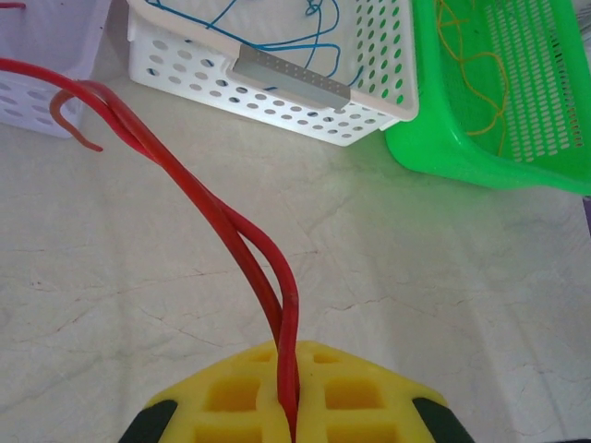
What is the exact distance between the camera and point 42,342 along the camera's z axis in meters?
0.20

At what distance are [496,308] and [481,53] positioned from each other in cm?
34.2

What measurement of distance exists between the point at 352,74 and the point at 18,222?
0.977 feet

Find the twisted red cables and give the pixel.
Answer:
[225, 222]

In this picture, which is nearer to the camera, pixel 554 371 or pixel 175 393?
pixel 175 393

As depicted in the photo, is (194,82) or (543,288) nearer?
(194,82)

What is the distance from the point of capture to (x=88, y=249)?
222 millimetres

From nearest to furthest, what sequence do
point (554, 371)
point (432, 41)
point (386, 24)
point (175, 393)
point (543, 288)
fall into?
point (175, 393)
point (432, 41)
point (386, 24)
point (554, 371)
point (543, 288)

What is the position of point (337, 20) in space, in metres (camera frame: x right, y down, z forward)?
(0.048, -0.206, 0.367)

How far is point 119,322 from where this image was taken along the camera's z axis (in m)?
0.22

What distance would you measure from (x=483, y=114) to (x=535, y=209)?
14.4 cm

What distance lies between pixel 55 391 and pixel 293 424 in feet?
0.66

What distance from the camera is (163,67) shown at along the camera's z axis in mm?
236

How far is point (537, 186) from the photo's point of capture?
0.49 meters

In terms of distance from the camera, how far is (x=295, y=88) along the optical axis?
0.23 m

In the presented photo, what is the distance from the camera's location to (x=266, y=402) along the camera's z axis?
6.3 cm

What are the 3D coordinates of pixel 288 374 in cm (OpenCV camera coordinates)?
(0.0, 2.7, 6.5)

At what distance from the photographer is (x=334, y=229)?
0.31m
